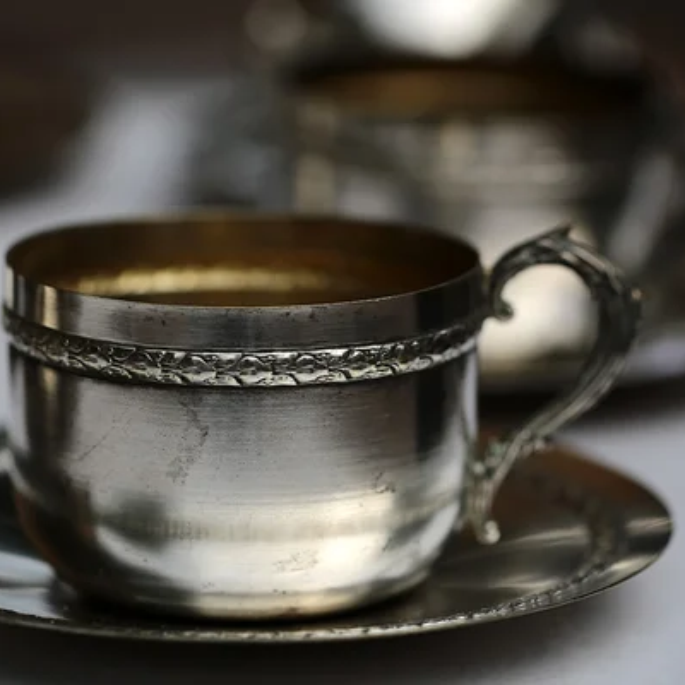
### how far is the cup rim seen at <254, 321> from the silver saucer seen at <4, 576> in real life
approx 6.9 cm

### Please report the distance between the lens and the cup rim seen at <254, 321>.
Depth: 39.9 cm.

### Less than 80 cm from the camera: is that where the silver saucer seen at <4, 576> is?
yes

